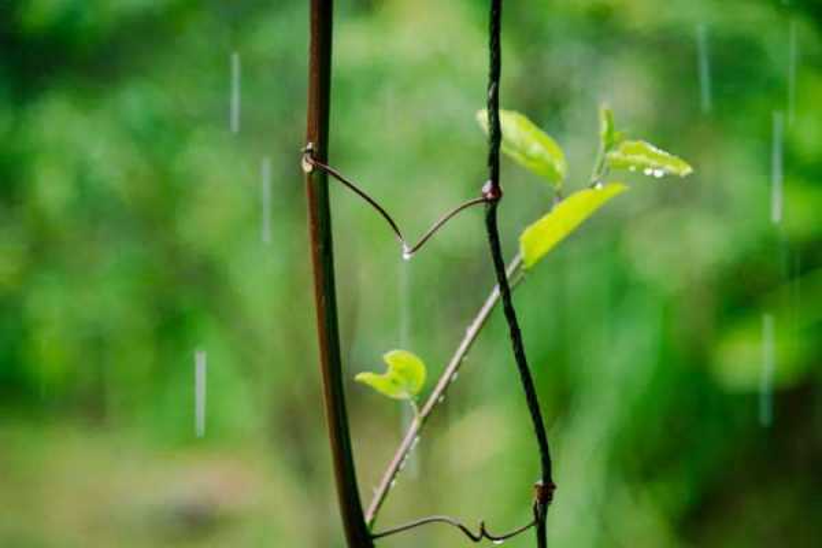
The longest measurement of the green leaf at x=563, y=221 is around 3.4 cm.
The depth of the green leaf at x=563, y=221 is 36.9 cm.
